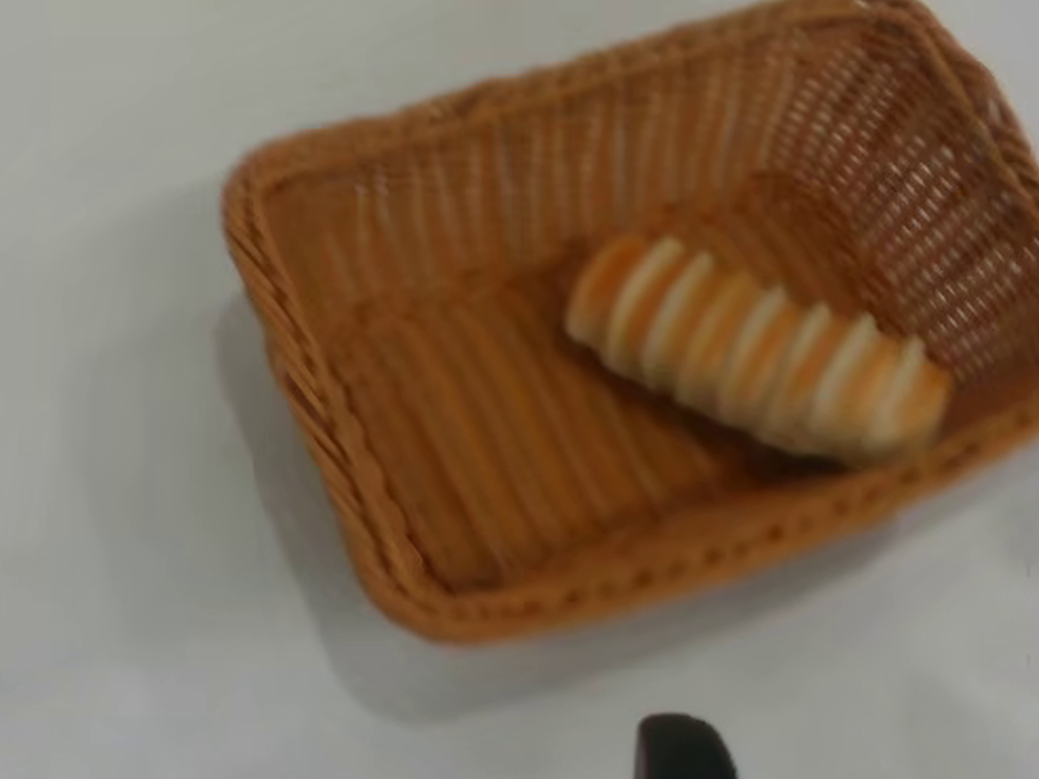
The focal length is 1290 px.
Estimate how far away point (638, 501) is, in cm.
49.8
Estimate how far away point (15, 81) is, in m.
0.566
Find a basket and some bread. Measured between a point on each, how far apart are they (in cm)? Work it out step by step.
Basket: pixel (816, 136), depth ≈ 54.8 cm
Bread: pixel (809, 378), depth ≈ 46.8 cm
Offset in the image plane ≈ 11.3 cm
Depth offset = 54.8 - 46.8 = 8.0 cm
Distance = √(offset in the image plane² + depth offset²) = √(11.3² + 8.0²) = 13.8 cm
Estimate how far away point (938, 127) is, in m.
0.511
